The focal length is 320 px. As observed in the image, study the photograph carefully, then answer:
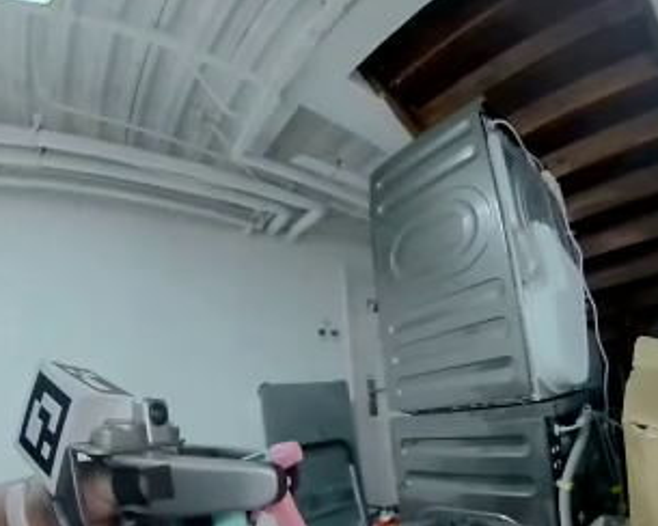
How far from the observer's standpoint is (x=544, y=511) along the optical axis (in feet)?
1.402

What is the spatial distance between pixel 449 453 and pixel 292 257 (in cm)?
214.2

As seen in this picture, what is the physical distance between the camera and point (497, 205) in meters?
0.724

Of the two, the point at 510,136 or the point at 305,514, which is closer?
the point at 510,136

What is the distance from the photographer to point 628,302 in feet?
4.979

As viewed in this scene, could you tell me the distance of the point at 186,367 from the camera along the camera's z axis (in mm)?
2018

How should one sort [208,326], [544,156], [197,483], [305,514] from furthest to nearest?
[208,326], [305,514], [544,156], [197,483]

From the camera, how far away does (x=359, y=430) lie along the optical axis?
2.300 metres

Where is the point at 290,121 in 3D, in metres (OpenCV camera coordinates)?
(-0.261, -0.842, 2.094)

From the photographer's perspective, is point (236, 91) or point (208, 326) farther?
point (208, 326)

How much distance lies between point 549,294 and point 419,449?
53.5cm

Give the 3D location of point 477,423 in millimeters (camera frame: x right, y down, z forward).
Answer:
(319, 360, 622)

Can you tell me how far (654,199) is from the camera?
1160mm

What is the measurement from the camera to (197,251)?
2.359m

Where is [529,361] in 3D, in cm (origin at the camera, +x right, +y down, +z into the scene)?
(40.7, 19.3, 56.6)

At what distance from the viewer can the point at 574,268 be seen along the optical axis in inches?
29.14

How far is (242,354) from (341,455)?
928 millimetres

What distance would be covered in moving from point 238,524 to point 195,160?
2.519 metres

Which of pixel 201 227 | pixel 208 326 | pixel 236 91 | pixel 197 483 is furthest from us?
pixel 201 227

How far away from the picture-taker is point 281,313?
8.016ft

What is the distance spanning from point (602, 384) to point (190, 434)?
83.30 inches

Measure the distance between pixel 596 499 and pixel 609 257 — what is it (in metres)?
1.612
